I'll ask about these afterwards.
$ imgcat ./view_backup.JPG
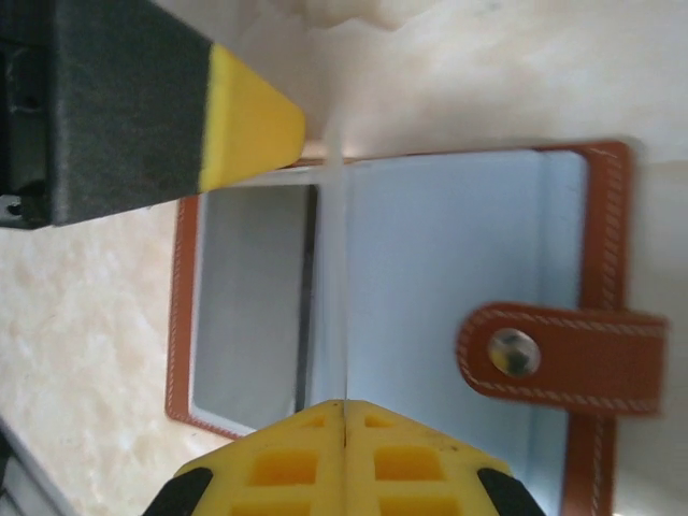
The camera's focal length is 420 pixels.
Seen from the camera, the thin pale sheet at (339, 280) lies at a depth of 14 centimetres.
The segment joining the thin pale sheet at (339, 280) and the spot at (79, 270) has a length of 17 centimetres.
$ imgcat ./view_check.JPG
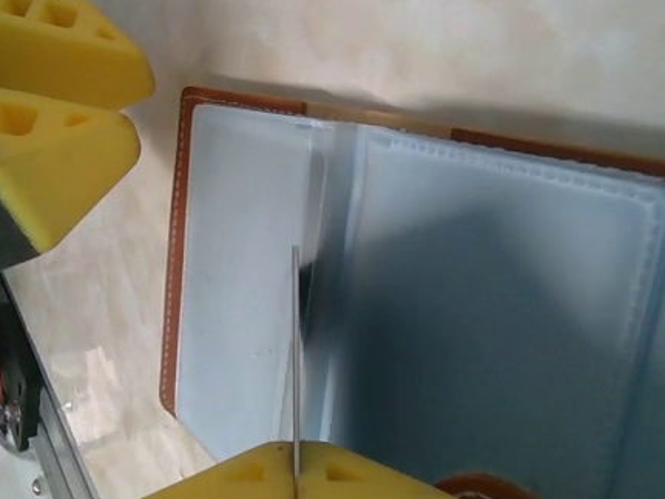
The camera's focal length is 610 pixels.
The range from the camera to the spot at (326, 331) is 12 centimetres.
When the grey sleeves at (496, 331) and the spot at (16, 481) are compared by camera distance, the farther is the spot at (16, 481).
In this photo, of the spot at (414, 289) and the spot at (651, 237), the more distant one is the spot at (414, 289).
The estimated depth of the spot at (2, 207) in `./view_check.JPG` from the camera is 14 centimetres.
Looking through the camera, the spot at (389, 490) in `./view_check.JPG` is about 7 centimetres away.
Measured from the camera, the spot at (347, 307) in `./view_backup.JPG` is 14 centimetres away.
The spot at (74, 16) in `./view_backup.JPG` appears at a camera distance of 9 centimetres.
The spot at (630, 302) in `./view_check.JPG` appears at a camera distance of 8 centimetres.
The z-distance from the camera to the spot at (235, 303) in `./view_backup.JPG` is 17 centimetres.
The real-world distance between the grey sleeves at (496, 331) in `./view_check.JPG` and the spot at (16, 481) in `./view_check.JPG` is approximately 46 centimetres.
